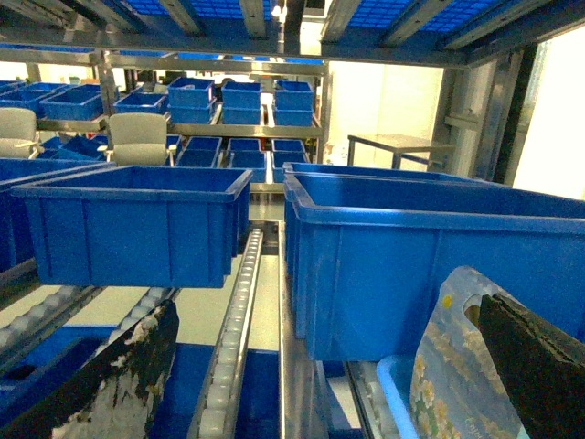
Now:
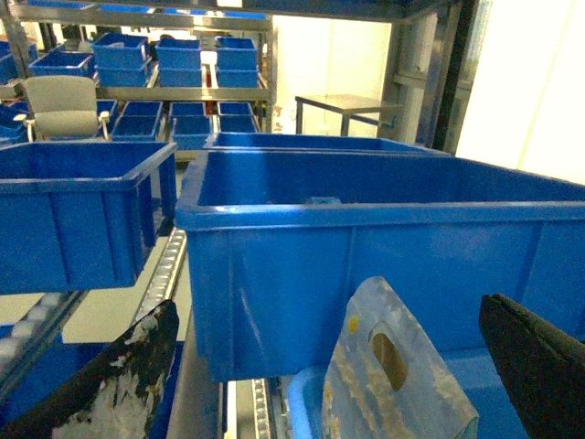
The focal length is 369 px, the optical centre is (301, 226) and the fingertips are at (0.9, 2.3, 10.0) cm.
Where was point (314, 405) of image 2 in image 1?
[401, 382]
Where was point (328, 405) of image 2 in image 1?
[420, 374]
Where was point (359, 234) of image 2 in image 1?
[445, 237]
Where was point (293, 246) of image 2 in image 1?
[391, 243]
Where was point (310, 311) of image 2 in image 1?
[398, 302]
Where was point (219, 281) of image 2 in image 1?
[328, 268]
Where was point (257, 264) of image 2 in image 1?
[360, 256]
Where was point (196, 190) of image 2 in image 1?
[307, 196]
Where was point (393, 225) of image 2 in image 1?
[474, 231]
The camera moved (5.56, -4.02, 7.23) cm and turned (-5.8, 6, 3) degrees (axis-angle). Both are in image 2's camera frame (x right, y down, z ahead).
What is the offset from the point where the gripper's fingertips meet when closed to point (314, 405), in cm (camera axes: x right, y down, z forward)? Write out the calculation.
Match in image 1: (401, 382)
Lens distortion: small
With the camera's turn undone = (401, 382) rotated by (5.8, -6, -3) degrees = (364, 333)
Shift in y = 333 - 405 = -72 px
Pixels from centre = 333 - 226 = 107 px
Depth = (focal length × move down - pixels from centre × move ahead) / shift = (369 × (-4.02) - 107 × 7.23) / (-72) = (-1483.38 - 773.61) / (-72) = -2256.99 / (-72) = 31.3 cm
Right of the camera ≈ 1.1 cm
Down from the camera ≈ 15.3 cm
From the fingertips = (right, down, depth) - fingertips = (1.1, 15.3, 31.3) - (0.9, 2.3, 10.0) = (0.2, 13.0, 21.3) cm
Between the fingers? no
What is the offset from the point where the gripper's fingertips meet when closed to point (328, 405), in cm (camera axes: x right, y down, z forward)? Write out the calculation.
Match in image 1: (420, 374)
Lens distortion: small
With the camera's turn undone = (420, 374) rotated by (5.8, -6, -3) degrees = (382, 324)
Shift in y = 324 - 405 = -81 px
Pixels from centre = 324 - 226 = 98 px
Depth = (focal length × move down - pixels from centre × move ahead) / shift = (369 × (-4.02) - 98 × 7.23) / (-81) = (-1483.38 - 708.54) / (-81) = -2191.92 / (-81) = 27.1 cm
Right of the camera ≈ 2.0 cm
Down from the camera ≈ 13.3 cm
From the fingertips = (right, down, depth) - fingertips = (2.0, 13.3, 27.1) - (0.9, 2.3, 10.0) = (1.1, 11.0, 17.1) cm
Between the fingers? no
